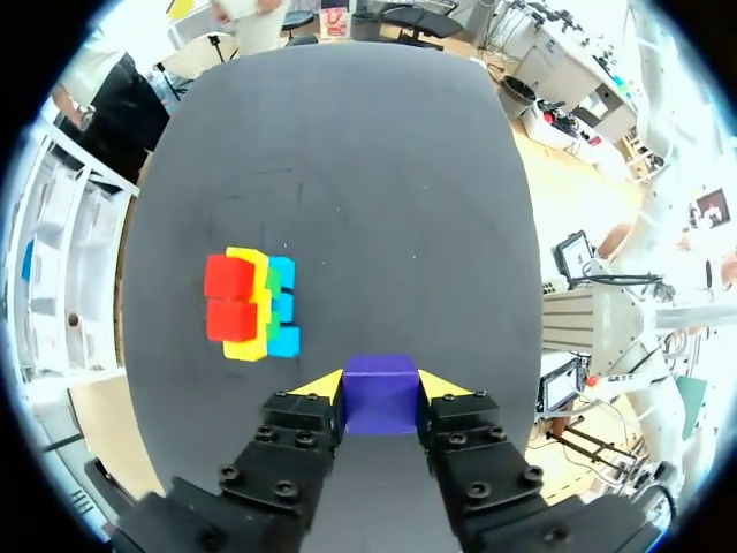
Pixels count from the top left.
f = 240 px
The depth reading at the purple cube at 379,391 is 0.098 metres.
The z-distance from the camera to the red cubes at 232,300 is 0.146 metres.
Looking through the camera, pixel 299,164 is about 0.284 metres away.
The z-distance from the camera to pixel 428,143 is 0.306 metres.
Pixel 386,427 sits 0.098 metres from the camera.
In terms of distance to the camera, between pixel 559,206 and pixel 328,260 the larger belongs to pixel 559,206.
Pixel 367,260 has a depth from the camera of 0.278 metres.
